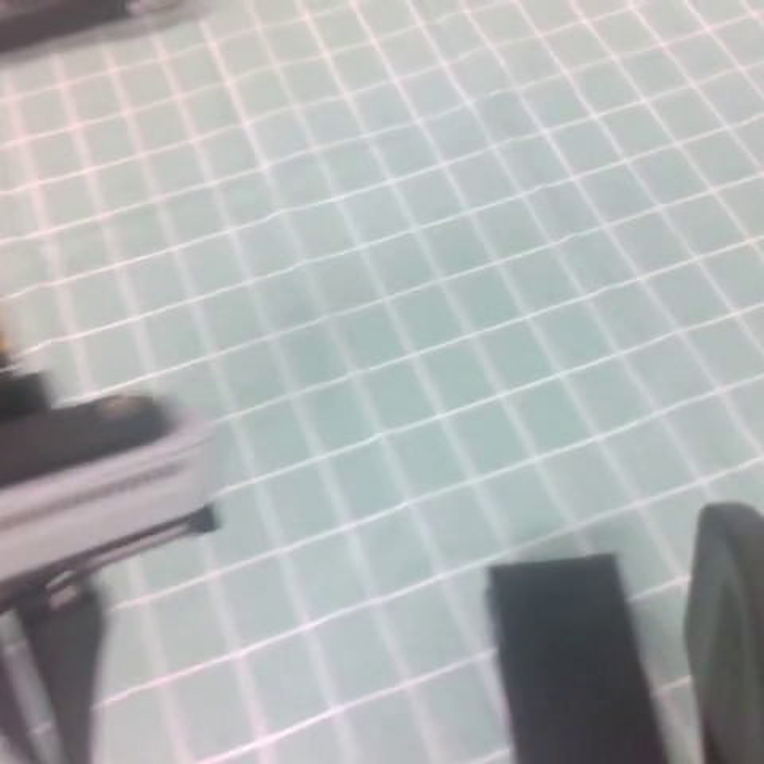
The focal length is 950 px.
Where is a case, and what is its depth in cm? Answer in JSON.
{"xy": [567, 653], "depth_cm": 46.6}
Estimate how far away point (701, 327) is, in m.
0.62
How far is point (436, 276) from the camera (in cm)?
64.5
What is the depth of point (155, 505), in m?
0.25
